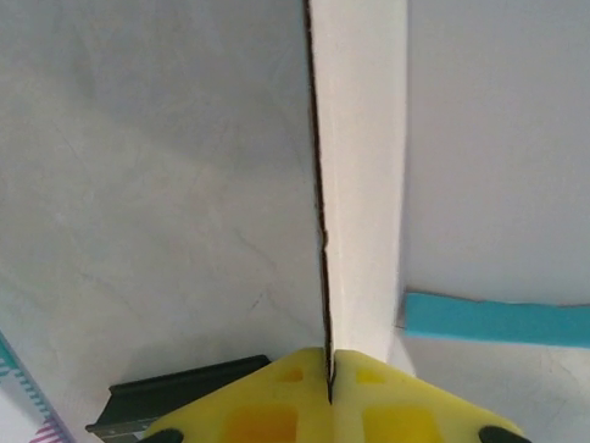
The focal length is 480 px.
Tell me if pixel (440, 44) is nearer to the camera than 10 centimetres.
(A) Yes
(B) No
B
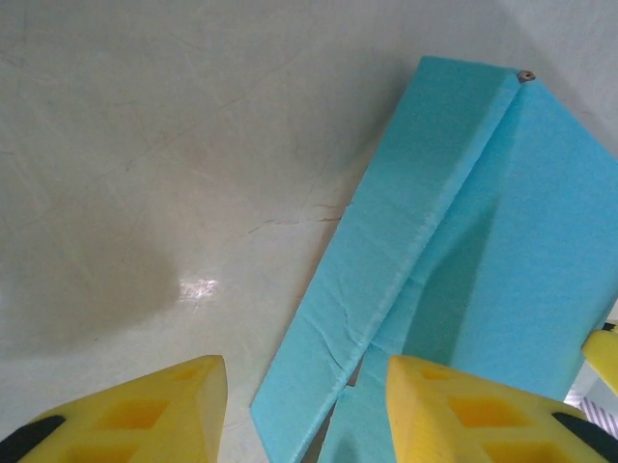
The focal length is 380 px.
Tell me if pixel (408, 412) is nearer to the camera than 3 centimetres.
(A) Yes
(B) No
B
